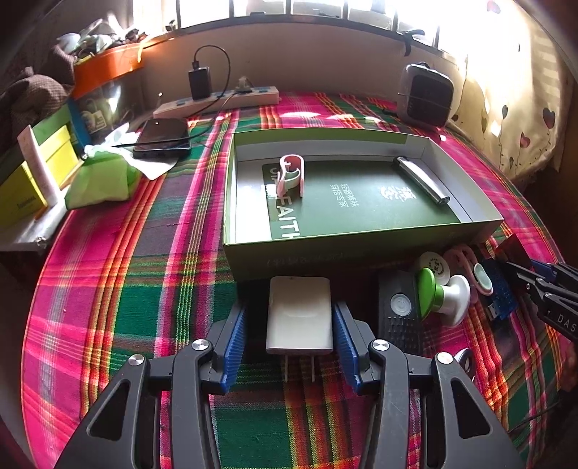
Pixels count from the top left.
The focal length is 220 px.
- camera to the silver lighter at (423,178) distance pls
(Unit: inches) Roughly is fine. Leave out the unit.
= 8
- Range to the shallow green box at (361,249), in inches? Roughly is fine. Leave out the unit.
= 5
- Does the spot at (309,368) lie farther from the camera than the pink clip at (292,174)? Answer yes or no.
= No
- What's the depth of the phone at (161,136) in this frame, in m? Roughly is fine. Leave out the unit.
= 0.24
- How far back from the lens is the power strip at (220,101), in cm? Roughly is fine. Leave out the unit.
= 34
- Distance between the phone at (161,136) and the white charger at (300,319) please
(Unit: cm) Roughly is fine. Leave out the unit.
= 29
